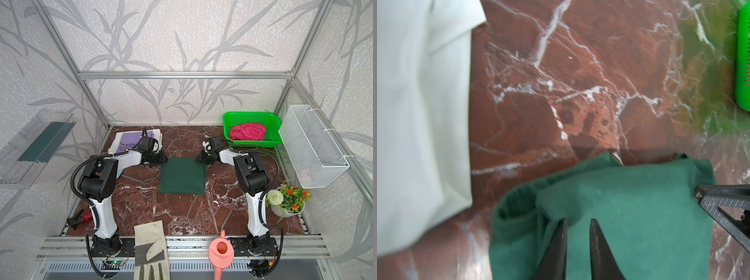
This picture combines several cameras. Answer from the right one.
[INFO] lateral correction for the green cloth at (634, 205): right
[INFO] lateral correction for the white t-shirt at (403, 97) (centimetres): left 7.7
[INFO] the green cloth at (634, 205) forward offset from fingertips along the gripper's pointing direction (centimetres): 3.5
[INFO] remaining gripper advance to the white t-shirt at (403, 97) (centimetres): 0.9
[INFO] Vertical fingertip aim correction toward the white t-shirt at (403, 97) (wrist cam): up
